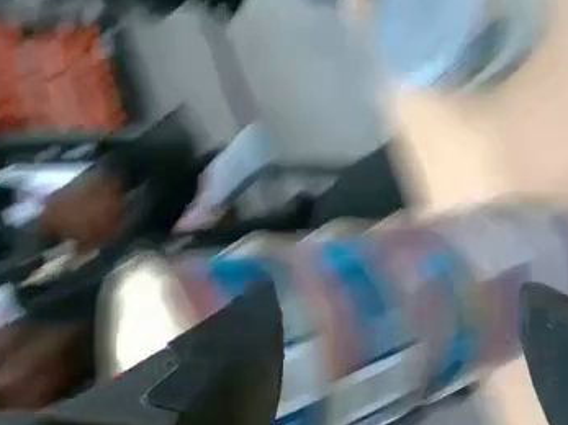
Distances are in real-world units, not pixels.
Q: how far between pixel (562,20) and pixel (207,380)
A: roughly 31.0cm
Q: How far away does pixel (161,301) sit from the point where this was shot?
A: roughly 16.7cm
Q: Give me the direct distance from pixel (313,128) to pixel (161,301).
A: roughly 184.4cm
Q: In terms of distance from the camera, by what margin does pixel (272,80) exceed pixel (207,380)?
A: roughly 211.4cm
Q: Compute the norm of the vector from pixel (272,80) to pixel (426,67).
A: roughly 194.1cm
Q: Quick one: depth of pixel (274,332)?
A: roughly 10.1cm
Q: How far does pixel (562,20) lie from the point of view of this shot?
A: roughly 29.1cm
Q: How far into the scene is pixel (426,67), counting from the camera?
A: roughly 30.1cm
